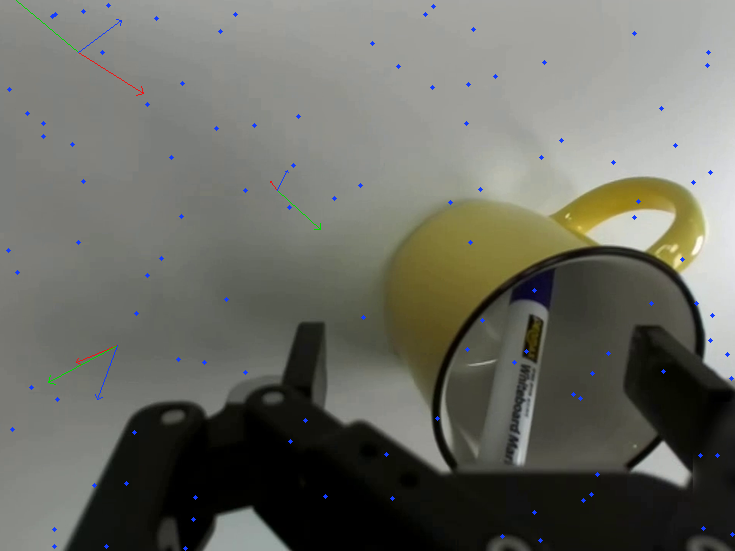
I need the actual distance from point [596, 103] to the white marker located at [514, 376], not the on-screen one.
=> 133 millimetres
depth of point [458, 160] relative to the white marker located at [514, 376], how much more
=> 54 millimetres
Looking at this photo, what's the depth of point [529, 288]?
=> 205 millimetres
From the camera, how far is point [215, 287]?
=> 234 millimetres
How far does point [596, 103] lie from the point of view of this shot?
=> 244 millimetres
